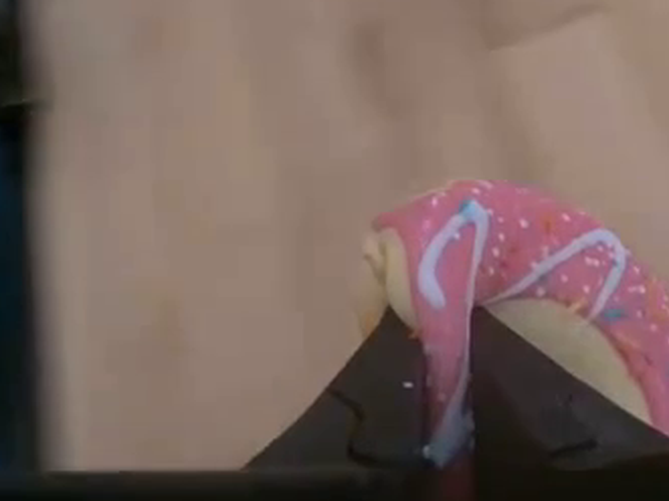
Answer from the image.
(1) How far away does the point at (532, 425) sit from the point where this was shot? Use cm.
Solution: 6.7 cm
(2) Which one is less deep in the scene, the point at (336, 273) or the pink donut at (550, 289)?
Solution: the pink donut at (550, 289)
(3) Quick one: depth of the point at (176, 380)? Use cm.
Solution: 25.0 cm
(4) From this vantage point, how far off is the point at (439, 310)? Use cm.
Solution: 9.8 cm
